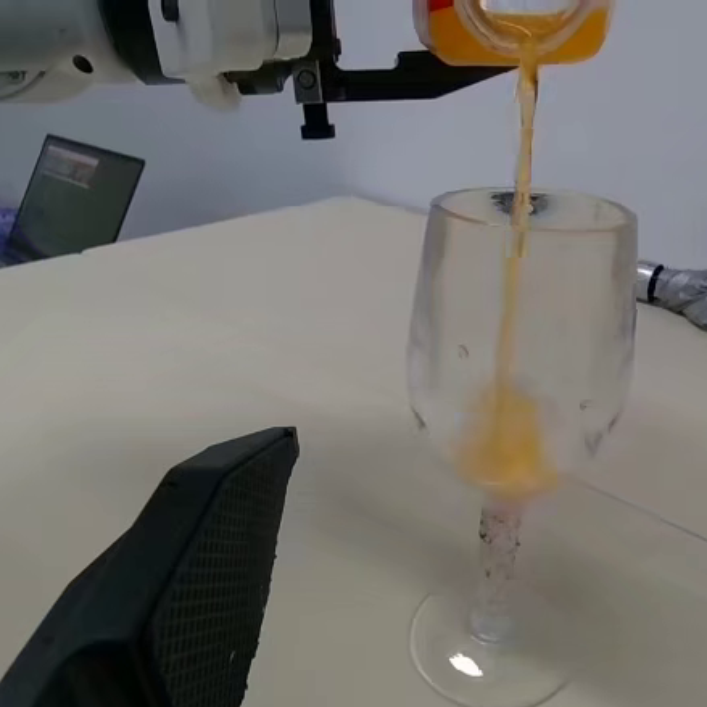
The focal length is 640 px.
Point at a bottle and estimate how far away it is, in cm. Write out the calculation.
Pixel: (463, 31)
Edges: (417, 33), (606, 33)
Span in pixels = 606 - 417 = 189 px
Real span ~ 5.9 cm
Distance = focal length * real span / span in pixels = 640 * 5.9 / 189 = 20.0 cm
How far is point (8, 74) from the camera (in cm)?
22.2
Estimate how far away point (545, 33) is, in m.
0.183
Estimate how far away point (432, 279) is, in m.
0.174
